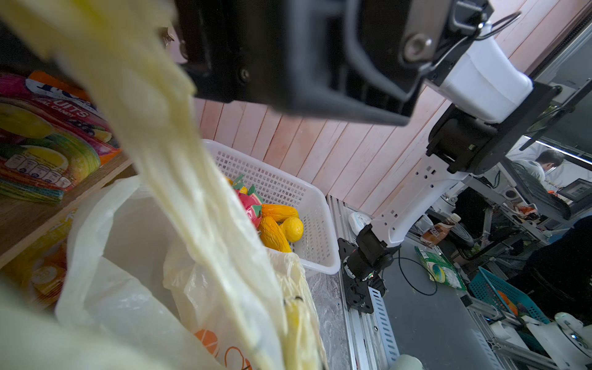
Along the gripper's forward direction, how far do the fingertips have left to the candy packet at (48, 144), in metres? Approx. 0.129 m
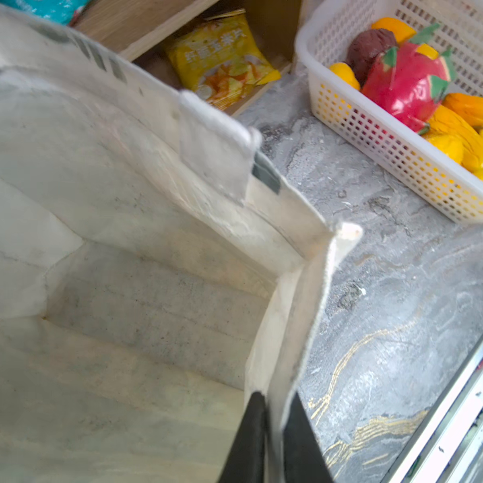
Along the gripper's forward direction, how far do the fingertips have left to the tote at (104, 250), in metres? Approx. 0.227 m
